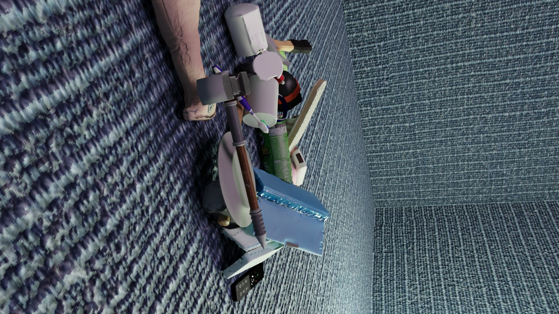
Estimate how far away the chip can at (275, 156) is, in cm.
100.7
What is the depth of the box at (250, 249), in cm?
84.3
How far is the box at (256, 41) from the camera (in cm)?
87.7
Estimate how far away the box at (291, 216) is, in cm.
90.3
